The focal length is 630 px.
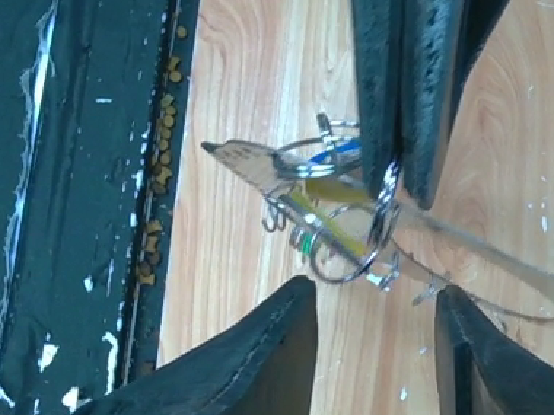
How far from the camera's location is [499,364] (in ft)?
0.283

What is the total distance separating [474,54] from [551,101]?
25.9cm

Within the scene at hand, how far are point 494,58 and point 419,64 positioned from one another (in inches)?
11.29

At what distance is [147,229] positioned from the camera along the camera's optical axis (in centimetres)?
37.5

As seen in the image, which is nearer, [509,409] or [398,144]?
[509,409]

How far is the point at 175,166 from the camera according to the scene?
379mm

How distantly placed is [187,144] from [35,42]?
105 mm

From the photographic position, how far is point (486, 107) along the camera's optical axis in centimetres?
35.2

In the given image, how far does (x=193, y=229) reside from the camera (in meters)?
0.369

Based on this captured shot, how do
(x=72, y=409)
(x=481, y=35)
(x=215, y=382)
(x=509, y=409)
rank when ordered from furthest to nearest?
(x=72, y=409)
(x=481, y=35)
(x=215, y=382)
(x=509, y=409)

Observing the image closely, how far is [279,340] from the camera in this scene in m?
0.109

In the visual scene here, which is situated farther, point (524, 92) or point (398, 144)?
point (524, 92)

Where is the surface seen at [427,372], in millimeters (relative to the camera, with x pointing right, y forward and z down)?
(84, 338, 92)

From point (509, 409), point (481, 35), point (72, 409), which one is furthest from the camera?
point (72, 409)

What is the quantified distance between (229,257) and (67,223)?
93 millimetres

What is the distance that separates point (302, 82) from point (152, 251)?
129mm

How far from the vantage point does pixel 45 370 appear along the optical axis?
0.370 meters

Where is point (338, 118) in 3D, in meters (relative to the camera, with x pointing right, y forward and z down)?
(0.037, 0.364, -0.051)

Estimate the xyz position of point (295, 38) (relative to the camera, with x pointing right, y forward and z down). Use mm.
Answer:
(12, 374, -99)

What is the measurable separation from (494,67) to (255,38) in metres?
0.142

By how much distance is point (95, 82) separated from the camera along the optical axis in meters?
0.387

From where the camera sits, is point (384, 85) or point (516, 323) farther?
point (516, 323)

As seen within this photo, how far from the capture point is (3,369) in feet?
1.217
